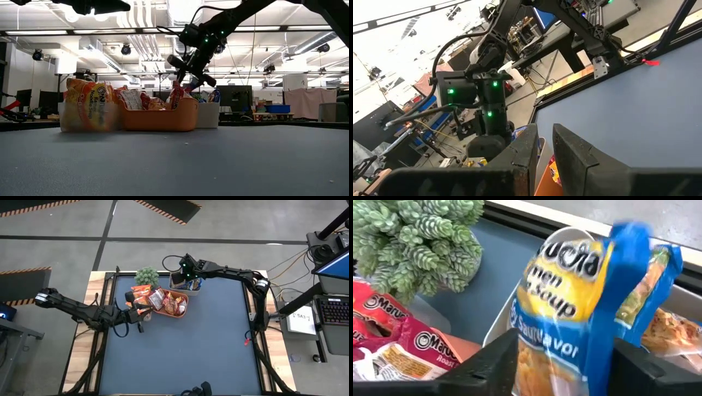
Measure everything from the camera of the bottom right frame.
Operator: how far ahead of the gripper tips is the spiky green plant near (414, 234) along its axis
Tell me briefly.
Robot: Looks like 9.1cm.
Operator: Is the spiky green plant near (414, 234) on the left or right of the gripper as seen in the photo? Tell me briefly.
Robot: Going by the photo, left.
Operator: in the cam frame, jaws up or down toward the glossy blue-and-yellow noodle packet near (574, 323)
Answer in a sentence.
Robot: Go up to aim at the glossy blue-and-yellow noodle packet near (574, 323).
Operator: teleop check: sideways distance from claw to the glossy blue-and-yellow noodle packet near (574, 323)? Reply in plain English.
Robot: 0.3cm to the right to line up with the glossy blue-and-yellow noodle packet near (574, 323).
